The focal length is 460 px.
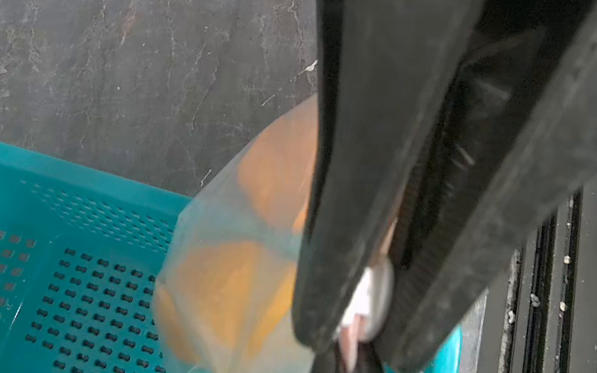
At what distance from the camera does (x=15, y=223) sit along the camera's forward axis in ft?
1.246

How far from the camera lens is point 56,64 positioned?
456mm

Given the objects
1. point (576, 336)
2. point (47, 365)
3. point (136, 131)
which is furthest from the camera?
point (136, 131)

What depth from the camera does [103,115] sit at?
0.435 m

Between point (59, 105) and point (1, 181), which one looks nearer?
point (1, 181)

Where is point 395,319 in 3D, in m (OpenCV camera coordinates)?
(0.018, 0.021, 0.083)

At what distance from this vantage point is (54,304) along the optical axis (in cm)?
39.7

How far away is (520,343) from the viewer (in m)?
0.351

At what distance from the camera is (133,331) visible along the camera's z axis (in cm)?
38.8

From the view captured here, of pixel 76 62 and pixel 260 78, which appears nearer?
pixel 260 78

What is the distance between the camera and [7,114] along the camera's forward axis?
1.473ft

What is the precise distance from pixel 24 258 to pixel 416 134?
0.405 meters

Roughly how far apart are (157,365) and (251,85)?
0.225 metres

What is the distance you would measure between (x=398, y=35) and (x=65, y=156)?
43.2 centimetres

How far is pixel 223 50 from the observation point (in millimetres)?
436

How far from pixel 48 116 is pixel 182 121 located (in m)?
0.126

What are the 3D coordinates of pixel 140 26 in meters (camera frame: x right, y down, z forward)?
(-0.154, -0.152, 0.455)

